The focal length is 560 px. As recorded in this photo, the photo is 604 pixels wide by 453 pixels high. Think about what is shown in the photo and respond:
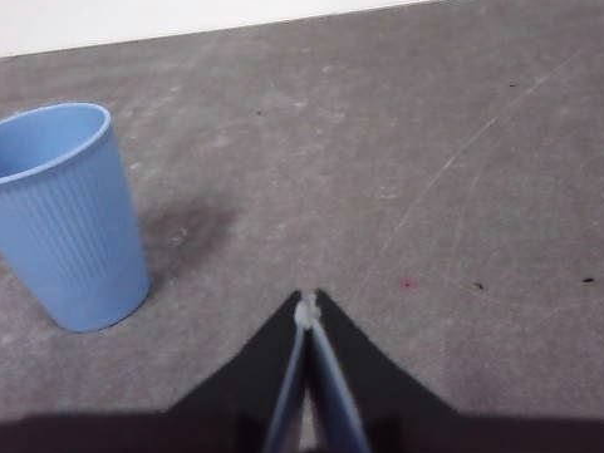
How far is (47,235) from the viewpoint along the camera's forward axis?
27.7 cm

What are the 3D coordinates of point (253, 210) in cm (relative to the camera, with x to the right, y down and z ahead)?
(-3.3, -1.1, 38.5)

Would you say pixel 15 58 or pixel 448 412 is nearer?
pixel 448 412

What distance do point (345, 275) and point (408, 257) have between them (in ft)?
0.121

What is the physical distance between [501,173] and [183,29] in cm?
53.8

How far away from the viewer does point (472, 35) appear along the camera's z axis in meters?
0.569

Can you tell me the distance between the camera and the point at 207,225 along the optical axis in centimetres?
38.0

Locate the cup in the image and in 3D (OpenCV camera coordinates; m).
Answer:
[50,217], at (-0.120, -0.004, 0.272)

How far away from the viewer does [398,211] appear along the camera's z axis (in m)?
0.355

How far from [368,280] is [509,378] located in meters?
0.090

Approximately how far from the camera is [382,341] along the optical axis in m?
0.274

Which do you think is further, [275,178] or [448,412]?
[275,178]

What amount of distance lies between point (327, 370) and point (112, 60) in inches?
27.63

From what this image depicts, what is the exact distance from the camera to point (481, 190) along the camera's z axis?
0.357 metres

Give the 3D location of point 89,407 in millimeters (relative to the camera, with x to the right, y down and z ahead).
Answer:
(-100, 85, 276)

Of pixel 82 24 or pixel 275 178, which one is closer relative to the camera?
pixel 275 178

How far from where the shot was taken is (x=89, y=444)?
0.182 feet

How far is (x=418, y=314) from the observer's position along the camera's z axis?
0.933 ft
